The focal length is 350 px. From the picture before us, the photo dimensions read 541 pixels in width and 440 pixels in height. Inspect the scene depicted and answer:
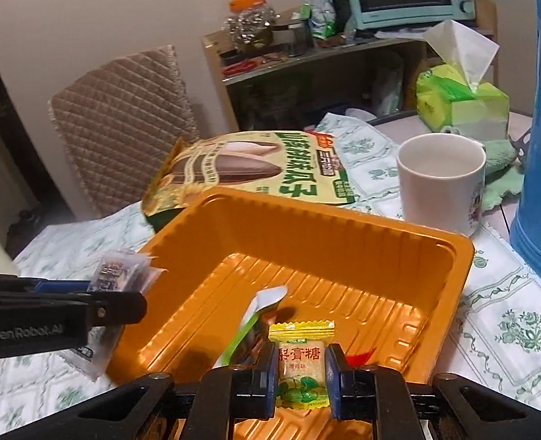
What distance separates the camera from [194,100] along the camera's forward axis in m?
1.26

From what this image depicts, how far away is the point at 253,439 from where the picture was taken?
0.717 ft

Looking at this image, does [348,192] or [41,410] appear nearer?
[41,410]

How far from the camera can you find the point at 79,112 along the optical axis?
0.97 meters

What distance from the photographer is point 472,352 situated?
0.729 feet

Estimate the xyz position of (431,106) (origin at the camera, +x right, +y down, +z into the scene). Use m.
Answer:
(0.228, -0.171, 0.471)

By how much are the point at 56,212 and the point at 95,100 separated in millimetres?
2030

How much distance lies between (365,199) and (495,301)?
7.59 inches

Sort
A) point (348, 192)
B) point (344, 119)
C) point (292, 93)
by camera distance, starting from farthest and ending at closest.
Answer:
point (292, 93) > point (344, 119) > point (348, 192)

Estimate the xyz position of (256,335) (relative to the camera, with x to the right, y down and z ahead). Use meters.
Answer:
(-0.011, 0.087, 0.267)

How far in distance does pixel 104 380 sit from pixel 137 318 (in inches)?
6.84

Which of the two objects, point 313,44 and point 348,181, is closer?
point 348,181

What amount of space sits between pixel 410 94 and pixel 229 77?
1.902 feet

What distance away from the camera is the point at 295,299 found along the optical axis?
0.32 meters

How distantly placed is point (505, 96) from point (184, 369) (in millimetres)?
506

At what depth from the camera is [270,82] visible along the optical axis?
1259mm

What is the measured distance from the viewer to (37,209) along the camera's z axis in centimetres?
272.4

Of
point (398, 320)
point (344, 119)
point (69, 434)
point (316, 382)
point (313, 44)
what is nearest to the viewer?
point (69, 434)

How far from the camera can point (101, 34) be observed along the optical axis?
1041mm

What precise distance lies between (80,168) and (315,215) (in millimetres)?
998

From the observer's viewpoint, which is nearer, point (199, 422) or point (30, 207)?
point (199, 422)

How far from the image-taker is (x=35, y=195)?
2781mm

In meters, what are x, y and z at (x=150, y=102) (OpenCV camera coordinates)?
(-0.361, -0.358, 1.008)
